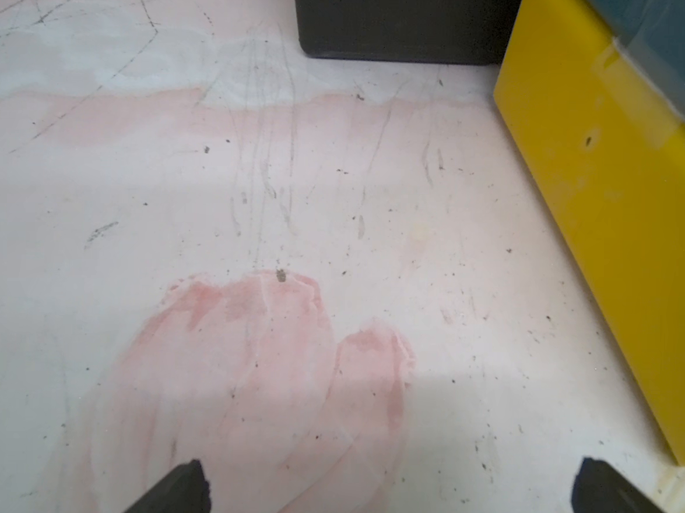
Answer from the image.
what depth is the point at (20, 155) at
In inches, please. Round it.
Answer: 9 inches.
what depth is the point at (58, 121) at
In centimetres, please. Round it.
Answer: 23 centimetres.
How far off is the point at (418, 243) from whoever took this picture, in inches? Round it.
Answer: 7 inches.
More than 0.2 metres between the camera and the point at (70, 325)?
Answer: No.
